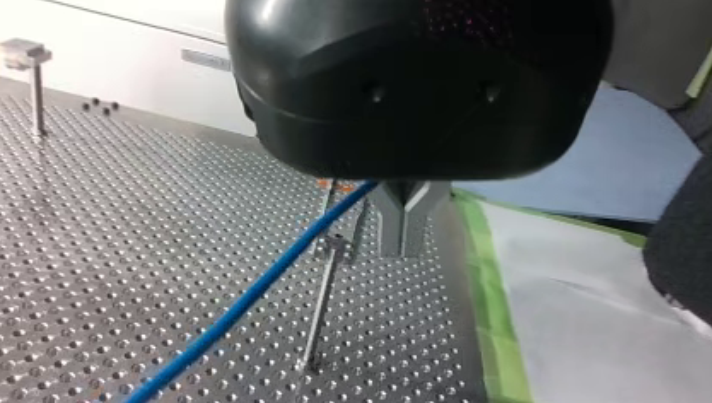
Measured from the camera, is the post near (323, 296) farther than the spot at pixel (35, 183)? Answer yes or no.
Answer: No.
Please tell me the depth of the spot at pixel (24, 328) as seen from the camera. Give it in centimetres. Tell me briefly.
Answer: Approximately 38.3 cm.
From this vantage point, how far off is the spot at pixel (132, 279)? Give it in centimetres. Tell me briefly.
Answer: I'd say 46.0 cm.
I'd like to know the distance between the spot at pixel (132, 279) and the spot at pixel (151, 256). Give it in centimetres. Tell me briefly.
Answer: It's about 3.8 cm.
